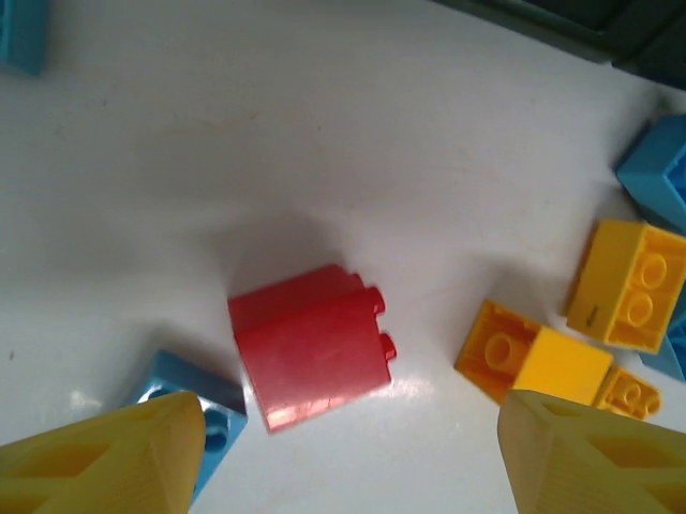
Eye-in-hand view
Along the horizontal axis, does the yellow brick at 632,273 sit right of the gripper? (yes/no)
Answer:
yes
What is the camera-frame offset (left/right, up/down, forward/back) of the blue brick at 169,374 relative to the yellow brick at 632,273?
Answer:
left by 16.5 cm / down by 2.8 cm / back by 4.3 cm
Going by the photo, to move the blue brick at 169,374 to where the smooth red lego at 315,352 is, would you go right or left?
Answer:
right
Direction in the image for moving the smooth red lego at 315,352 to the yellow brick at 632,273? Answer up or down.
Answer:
up
